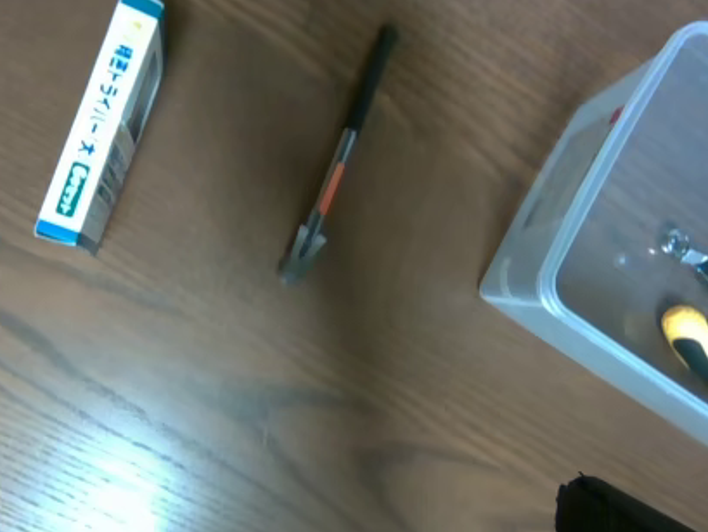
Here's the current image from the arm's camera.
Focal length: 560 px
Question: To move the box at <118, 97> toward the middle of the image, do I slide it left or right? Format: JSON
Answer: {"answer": "right"}

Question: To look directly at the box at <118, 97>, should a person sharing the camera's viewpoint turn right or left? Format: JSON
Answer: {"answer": "left"}

